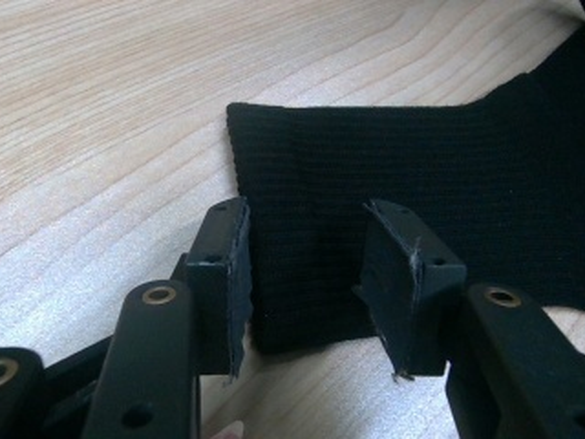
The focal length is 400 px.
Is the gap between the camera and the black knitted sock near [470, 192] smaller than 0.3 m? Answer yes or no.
yes
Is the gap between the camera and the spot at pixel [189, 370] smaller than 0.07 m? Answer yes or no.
yes
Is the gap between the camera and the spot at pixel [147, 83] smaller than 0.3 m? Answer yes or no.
yes
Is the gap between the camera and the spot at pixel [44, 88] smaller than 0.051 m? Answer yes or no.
no
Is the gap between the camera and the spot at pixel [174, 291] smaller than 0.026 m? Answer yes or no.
no
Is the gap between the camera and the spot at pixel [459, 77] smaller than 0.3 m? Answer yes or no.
yes
